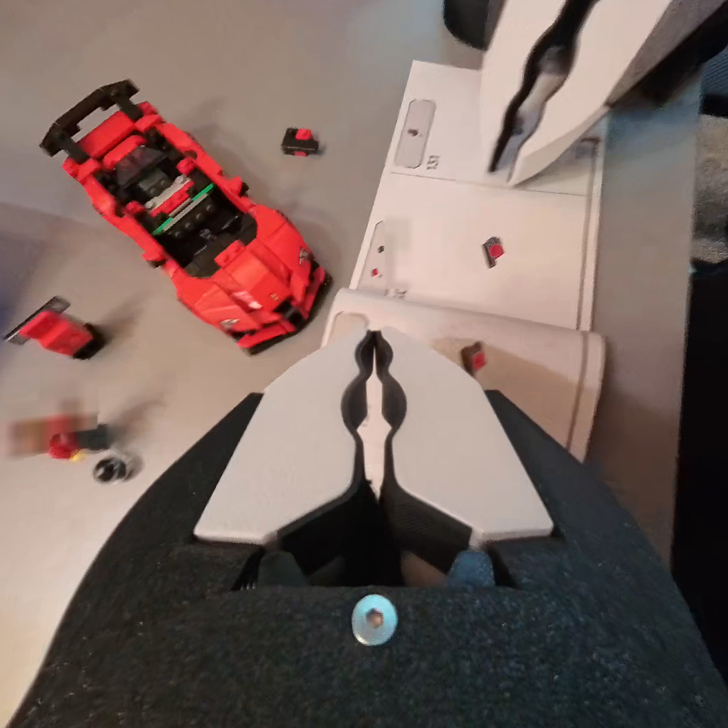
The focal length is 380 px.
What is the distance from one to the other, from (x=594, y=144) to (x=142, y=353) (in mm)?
291

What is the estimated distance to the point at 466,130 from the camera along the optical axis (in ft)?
0.762

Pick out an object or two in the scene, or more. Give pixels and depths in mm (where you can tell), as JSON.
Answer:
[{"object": "open instruction booklet", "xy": [485, 223], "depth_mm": 212}, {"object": "blurred minifigure", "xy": [65, 441]}, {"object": "red Lego car", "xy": [188, 219], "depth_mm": 221}, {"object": "red-and-black subassembly", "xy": [53, 333], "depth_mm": 200}, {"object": "small black tyre", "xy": [112, 468], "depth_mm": 196}]

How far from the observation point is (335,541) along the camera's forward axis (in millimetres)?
73

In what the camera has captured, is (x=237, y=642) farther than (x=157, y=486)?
No

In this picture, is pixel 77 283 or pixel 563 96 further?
pixel 77 283

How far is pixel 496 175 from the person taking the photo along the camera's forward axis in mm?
220

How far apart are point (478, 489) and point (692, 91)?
0.975 ft

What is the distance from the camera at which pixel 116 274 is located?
0.238m

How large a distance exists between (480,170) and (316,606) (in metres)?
0.239

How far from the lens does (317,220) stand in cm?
22.9

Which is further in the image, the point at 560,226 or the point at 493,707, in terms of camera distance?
the point at 560,226

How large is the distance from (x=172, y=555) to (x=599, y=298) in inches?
8.31

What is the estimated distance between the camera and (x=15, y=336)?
0.194m

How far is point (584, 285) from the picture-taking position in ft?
0.637

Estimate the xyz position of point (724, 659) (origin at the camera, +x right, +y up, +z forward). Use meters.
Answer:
(0.141, -0.115, 0.146)

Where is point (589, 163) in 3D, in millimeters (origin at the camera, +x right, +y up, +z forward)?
(132, 117, 214)

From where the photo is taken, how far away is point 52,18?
0.319 m
